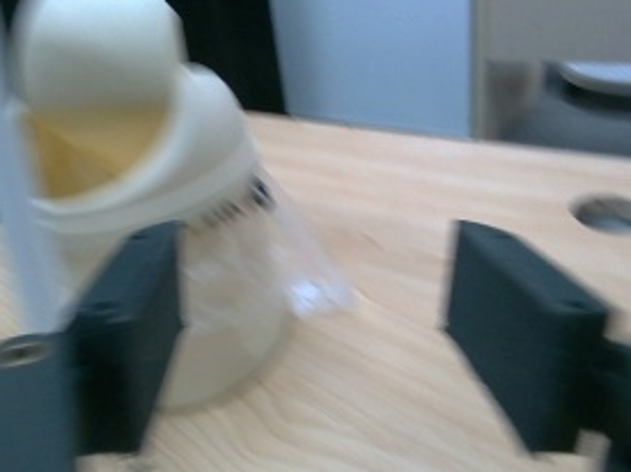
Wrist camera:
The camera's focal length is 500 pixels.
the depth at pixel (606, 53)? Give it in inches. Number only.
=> 52.4
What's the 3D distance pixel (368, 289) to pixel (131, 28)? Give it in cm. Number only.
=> 22.5
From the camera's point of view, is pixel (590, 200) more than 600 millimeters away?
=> No.
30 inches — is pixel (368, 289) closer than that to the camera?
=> Yes.
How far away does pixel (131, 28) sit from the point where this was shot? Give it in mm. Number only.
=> 209
